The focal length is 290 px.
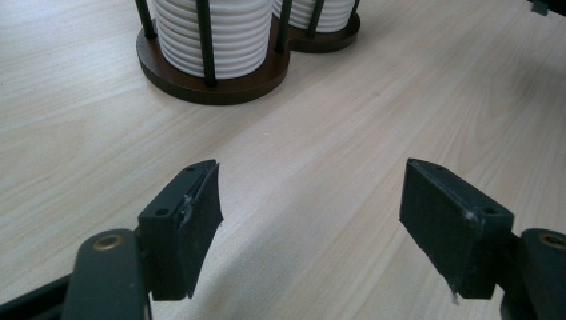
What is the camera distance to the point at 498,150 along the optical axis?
213mm

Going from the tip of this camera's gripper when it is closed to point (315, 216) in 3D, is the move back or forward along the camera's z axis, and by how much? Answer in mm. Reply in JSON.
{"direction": "forward", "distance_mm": 40}

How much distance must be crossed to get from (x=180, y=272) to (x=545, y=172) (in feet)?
0.835

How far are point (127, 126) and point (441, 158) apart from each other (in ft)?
0.659

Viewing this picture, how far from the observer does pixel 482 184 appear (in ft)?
0.618

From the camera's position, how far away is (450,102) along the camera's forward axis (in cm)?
23.8

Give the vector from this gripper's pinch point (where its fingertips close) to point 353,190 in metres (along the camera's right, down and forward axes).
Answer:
(0.031, 0.010, 0.054)

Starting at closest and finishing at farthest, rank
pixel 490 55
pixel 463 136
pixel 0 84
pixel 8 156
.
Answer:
pixel 8 156 → pixel 0 84 → pixel 463 136 → pixel 490 55

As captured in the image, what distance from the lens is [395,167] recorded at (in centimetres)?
18.4

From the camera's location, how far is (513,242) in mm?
62

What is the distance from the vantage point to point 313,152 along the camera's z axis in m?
0.179

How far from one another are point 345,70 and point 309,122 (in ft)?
0.242

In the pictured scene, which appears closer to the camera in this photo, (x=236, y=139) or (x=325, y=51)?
(x=236, y=139)

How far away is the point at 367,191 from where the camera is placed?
0.555 feet

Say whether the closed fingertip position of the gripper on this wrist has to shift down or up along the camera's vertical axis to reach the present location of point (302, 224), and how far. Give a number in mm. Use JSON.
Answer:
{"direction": "down", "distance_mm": 26}

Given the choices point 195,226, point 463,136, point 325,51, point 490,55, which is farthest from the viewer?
point 490,55

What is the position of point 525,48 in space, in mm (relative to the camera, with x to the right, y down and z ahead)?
(277, -128, 329)

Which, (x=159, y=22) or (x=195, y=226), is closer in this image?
(x=195, y=226)

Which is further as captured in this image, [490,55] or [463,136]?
[490,55]

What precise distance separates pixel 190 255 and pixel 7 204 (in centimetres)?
11.5

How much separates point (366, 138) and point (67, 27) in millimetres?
230

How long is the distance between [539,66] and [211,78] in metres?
0.350

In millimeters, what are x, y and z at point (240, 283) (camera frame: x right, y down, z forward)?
(-19, 54, 127)

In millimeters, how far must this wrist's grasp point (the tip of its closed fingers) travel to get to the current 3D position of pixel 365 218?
62

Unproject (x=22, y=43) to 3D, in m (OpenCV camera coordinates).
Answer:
(-0.175, -0.078, 0.193)

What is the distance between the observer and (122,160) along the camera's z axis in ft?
0.503

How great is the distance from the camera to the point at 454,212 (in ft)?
0.227
